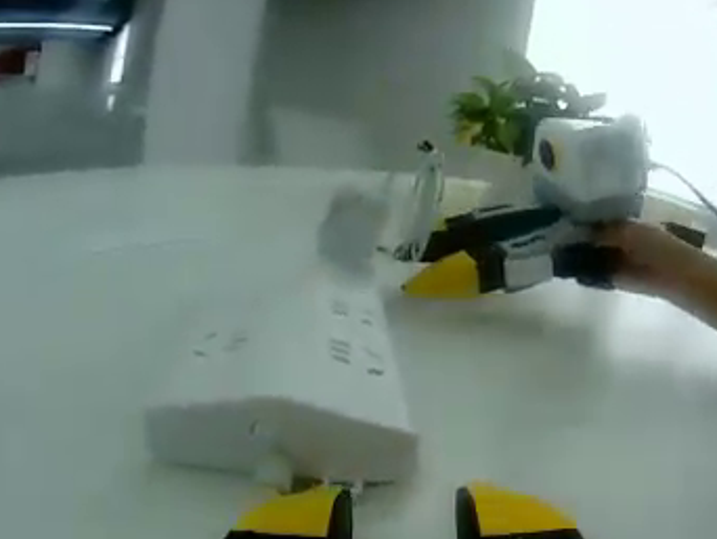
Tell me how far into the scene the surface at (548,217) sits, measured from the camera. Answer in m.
0.326
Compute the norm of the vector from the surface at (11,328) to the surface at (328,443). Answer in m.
0.206
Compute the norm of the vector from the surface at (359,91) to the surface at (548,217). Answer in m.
2.735
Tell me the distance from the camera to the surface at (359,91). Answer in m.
2.806
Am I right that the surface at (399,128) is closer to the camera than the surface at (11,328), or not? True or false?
false
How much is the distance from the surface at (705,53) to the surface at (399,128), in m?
1.879
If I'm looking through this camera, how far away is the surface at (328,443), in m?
0.139
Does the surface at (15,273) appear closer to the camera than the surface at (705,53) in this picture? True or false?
true
